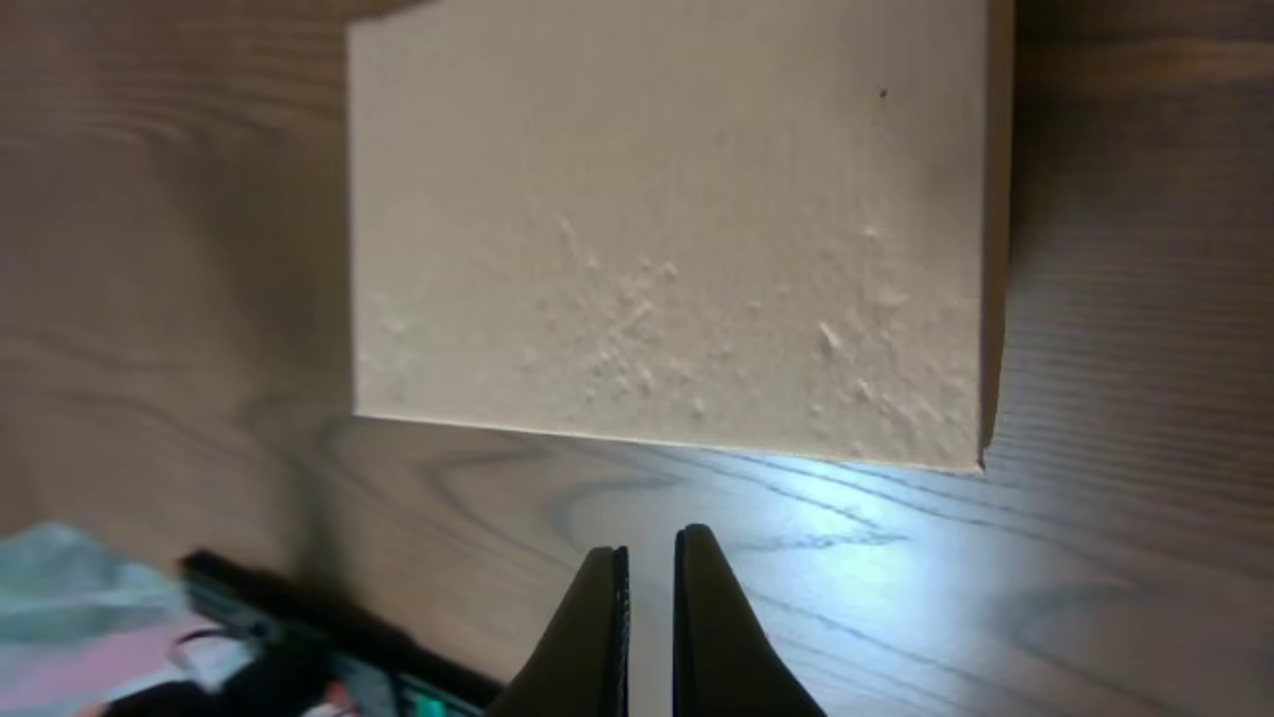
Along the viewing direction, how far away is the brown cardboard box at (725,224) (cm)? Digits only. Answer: 17.2
